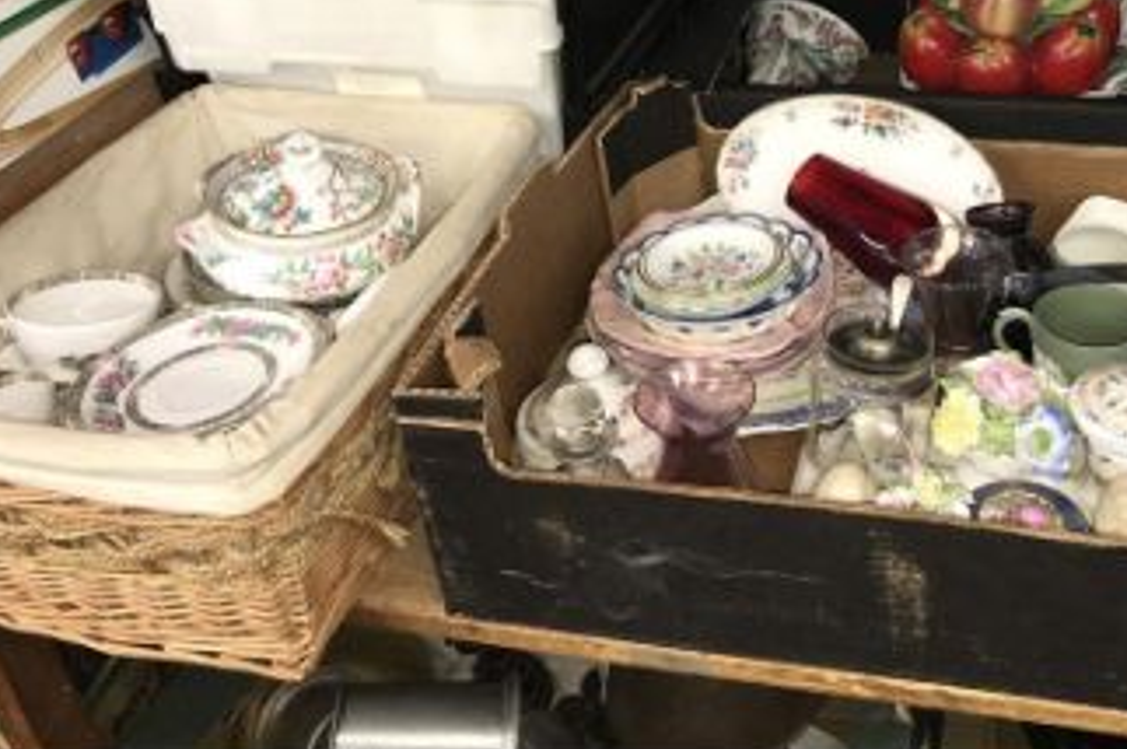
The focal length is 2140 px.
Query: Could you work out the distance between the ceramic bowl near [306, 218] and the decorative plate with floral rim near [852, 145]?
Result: The vector from the ceramic bowl near [306, 218] to the decorative plate with floral rim near [852, 145] has a length of 0.45 meters.
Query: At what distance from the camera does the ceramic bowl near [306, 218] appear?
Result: From the lens, the ceramic bowl near [306, 218] is about 1.67 meters away.
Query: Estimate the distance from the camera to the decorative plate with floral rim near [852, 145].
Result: The decorative plate with floral rim near [852, 145] sits 1.78 meters from the camera.
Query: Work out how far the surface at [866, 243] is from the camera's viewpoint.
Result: The camera sees the surface at [866, 243] at a depth of 1.72 meters.
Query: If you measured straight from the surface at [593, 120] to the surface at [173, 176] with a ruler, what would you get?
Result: Going straight from the surface at [593, 120] to the surface at [173, 176] covers 0.36 meters.
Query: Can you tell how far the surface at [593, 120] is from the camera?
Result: From the viewpoint of this photo, the surface at [593, 120] is 1.80 meters away.
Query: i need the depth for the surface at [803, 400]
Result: Seen from the camera, the surface at [803, 400] lies at a depth of 1.63 meters.
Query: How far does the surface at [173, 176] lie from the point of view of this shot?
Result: The camera is separated from the surface at [173, 176] by 1.81 meters.
